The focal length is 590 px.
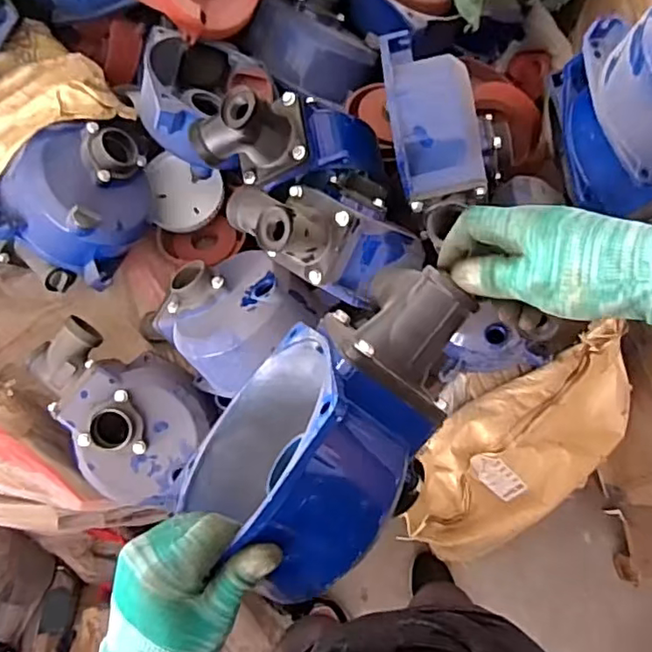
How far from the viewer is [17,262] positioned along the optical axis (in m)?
0.926

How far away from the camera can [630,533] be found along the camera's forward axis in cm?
131.0

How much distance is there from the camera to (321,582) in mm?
406

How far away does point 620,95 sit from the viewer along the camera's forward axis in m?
0.644

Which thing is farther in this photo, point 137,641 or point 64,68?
point 64,68

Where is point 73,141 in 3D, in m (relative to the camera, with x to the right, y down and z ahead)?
(-0.352, -0.257, 0.849)

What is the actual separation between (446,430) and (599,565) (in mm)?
803

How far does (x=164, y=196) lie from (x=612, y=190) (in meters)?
0.684

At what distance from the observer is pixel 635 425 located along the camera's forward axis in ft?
3.413

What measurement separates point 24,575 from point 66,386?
0.602 meters

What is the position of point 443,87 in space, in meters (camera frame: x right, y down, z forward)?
(0.144, -0.289, 0.730)

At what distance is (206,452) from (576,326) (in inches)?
23.96

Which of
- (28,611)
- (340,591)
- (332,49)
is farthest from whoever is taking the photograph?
(340,591)

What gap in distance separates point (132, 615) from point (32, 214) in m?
0.643

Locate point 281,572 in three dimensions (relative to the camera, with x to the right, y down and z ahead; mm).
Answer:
(-30, 168, 391)

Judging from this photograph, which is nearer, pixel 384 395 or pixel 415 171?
pixel 384 395

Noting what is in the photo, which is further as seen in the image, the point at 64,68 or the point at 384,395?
the point at 64,68

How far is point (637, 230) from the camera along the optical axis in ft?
1.141

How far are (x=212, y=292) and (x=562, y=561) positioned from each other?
1.156m

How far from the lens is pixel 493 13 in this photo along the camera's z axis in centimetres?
107.3

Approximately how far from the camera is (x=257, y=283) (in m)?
0.761

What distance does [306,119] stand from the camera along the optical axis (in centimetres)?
77.3

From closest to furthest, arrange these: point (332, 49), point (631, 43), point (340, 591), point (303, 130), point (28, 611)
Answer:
point (631, 43), point (303, 130), point (332, 49), point (28, 611), point (340, 591)
